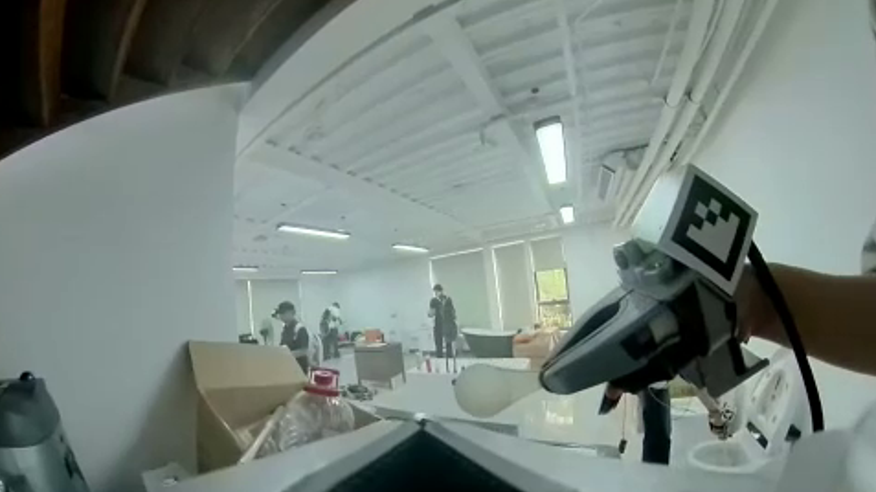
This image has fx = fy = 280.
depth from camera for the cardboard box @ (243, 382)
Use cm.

About 106.1 centimeters

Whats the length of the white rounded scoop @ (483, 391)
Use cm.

About 6.5 centimeters

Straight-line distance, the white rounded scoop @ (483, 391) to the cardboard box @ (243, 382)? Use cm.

About 121.6 centimeters

